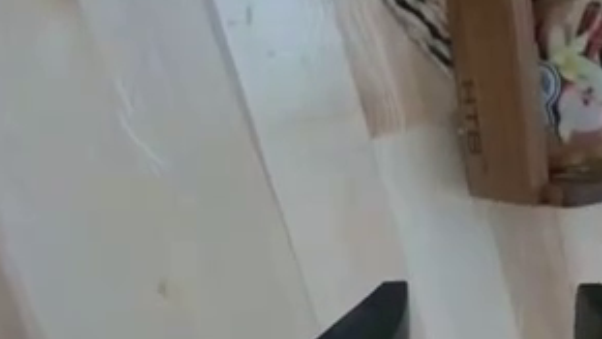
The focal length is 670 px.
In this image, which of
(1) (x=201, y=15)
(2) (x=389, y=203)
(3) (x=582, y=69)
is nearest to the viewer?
(3) (x=582, y=69)

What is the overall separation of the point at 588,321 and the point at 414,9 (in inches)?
7.85

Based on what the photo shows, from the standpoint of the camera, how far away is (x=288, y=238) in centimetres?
26.6

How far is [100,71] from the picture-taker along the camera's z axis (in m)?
0.25

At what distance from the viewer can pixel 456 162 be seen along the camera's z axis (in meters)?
0.28

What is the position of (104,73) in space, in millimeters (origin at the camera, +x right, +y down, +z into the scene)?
(-65, -33, 247)

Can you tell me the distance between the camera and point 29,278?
0.24 meters

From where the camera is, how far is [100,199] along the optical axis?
0.25 metres

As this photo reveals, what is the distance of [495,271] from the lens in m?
0.29

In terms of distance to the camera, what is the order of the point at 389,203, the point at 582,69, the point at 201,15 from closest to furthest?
the point at 582,69 → the point at 201,15 → the point at 389,203

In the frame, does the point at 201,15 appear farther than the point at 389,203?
No

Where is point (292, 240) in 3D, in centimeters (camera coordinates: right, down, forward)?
(-0.2, 2.8, 26.7)

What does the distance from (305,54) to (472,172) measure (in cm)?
8.3

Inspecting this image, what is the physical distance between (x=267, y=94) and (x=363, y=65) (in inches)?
1.59

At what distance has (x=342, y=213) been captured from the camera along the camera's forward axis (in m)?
0.27

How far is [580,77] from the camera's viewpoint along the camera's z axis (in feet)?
0.77

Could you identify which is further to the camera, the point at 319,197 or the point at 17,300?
the point at 319,197

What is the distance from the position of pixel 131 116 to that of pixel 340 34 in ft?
0.28

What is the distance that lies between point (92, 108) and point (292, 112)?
70 mm

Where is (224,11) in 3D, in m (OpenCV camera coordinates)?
(-0.026, -0.058, 0.256)

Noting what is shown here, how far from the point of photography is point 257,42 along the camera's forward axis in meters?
0.26

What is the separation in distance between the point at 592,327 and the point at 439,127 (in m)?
0.20

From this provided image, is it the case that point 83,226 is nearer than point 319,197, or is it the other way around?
point 83,226
